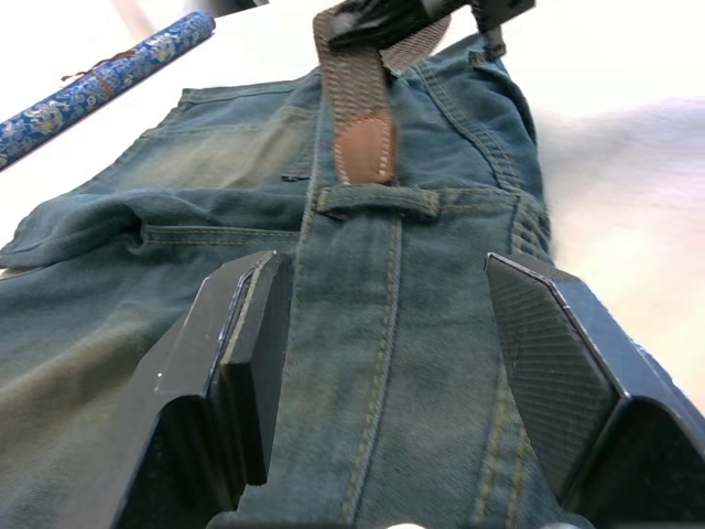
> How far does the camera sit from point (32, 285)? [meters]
0.290 meters.
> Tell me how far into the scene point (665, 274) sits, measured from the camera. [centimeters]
16.3 centimeters.
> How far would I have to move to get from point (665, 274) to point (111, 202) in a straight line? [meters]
0.293 meters.
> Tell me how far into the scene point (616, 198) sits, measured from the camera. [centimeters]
19.7 centimeters.
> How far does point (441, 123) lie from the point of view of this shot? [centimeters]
25.8 centimeters.
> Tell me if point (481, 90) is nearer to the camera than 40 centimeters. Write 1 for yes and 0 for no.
1
